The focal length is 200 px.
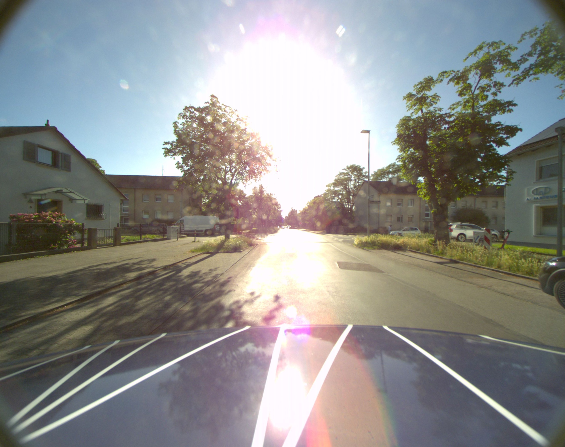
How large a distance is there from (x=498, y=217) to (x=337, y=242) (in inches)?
1519

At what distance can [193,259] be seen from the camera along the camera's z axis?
866 cm

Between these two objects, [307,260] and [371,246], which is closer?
[307,260]

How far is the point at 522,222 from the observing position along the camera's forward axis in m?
12.9

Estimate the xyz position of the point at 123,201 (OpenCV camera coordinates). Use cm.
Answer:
(-1190, -180, 1474)

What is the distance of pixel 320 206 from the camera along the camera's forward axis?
46.6 meters

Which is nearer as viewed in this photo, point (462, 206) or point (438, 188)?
point (438, 188)

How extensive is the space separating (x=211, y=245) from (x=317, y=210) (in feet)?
119

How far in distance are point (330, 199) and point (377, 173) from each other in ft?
55.0

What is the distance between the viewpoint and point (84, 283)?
16.8 feet

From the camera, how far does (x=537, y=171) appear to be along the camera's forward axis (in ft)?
40.2

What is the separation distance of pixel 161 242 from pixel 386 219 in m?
33.4

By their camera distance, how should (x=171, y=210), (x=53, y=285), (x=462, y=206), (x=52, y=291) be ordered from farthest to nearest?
(x=462, y=206), (x=171, y=210), (x=53, y=285), (x=52, y=291)

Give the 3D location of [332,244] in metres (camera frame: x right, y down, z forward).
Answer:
(4.00, 1.53, 16.14)

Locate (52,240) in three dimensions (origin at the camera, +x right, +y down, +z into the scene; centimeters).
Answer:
(-939, 61, 807)

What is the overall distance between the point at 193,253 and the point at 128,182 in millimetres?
33559

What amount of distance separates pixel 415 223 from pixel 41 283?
41914 millimetres

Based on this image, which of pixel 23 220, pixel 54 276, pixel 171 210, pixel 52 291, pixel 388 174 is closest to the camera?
pixel 52 291

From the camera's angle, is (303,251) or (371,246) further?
(371,246)

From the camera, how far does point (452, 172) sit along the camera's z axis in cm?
894

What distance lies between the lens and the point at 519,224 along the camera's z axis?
1300 cm

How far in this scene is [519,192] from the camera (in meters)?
13.1

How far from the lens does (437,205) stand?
10100 millimetres
